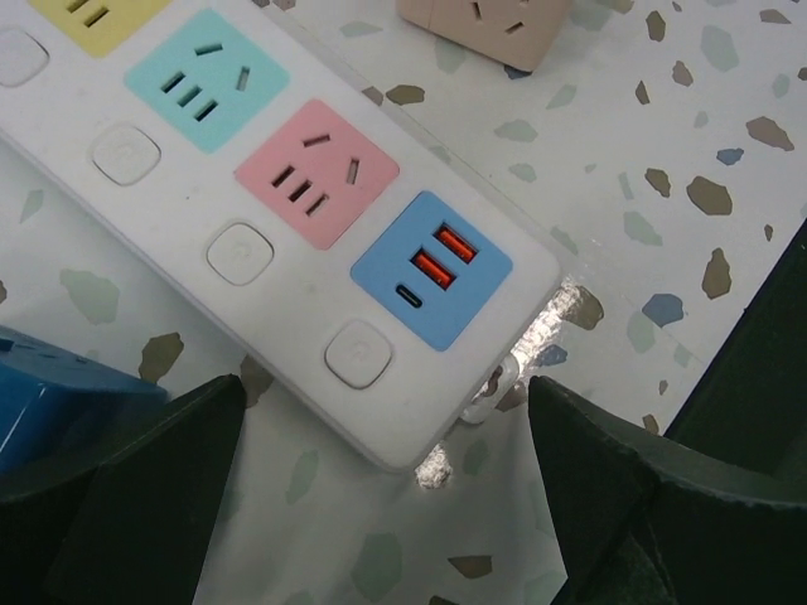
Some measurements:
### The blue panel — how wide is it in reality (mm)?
34 mm

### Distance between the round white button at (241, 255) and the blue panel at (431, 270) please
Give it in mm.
51 mm

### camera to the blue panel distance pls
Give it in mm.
135 mm

